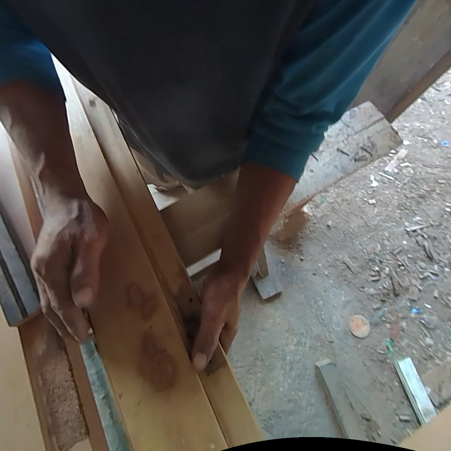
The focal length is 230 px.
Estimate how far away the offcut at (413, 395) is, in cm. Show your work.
Edge pixels: (400, 359), (429, 421)
Actual size ≈ 31.7 cm
Apparent size = √((429 − 400)² + (421 − 359)²) = 68 px
Depth = focal length × actual size / apparent size = 230 × 31.7 / 68 = 107.2 cm
